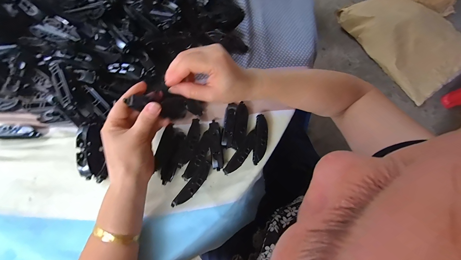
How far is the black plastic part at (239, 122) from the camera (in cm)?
33.6
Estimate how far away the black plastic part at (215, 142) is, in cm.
33.1
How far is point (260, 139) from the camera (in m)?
0.327
